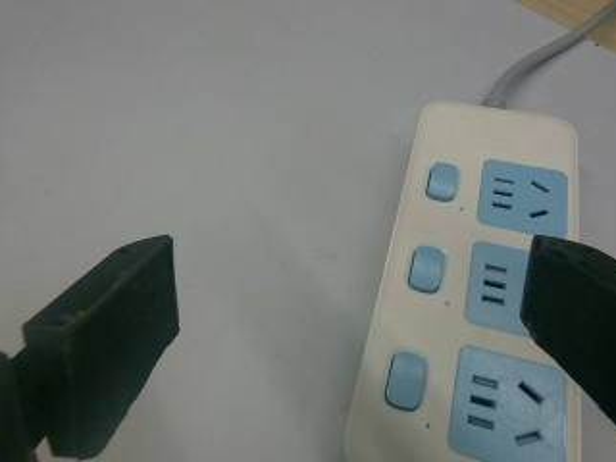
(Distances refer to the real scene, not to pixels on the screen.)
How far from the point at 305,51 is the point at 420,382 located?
0.726ft

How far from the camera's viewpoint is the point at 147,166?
0.778 feet

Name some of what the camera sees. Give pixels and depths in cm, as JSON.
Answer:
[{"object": "strip", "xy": [472, 289], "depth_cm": 15.1}, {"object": "small blue switch button", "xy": [426, 266], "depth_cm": 15.7}]

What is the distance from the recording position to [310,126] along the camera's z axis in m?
0.241

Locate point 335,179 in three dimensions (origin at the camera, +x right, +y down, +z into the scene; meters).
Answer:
(0.015, -0.027, 0.220)

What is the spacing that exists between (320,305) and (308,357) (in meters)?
0.023

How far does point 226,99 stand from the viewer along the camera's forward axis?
25.9cm

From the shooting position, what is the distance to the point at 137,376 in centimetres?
7.9

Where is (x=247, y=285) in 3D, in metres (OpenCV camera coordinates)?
(-0.028, 0.025, 0.194)

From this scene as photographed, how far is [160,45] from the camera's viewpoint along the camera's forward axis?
295 mm

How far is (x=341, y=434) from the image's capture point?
158 millimetres

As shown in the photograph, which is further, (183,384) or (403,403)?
(183,384)

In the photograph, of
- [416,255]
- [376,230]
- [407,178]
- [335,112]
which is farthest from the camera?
[335,112]

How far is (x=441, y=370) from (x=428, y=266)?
38mm

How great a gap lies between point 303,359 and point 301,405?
0.71 inches

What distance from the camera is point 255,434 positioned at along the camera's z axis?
161mm

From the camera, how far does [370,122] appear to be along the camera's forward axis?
0.779ft

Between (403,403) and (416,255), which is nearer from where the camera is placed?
(403,403)
